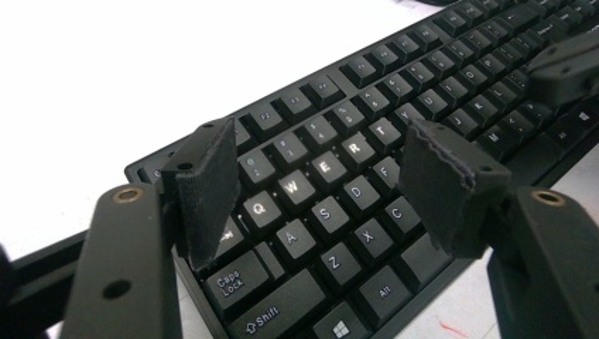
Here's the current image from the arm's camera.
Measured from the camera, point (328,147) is 15 cm away.
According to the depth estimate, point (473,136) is 17 cm from the camera.
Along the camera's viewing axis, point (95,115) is 17 cm out.
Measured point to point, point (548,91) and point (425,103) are 5 cm apart.
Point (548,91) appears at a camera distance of 14 cm.
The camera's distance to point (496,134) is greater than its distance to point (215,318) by 5 cm.
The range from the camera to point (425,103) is 17 cm.
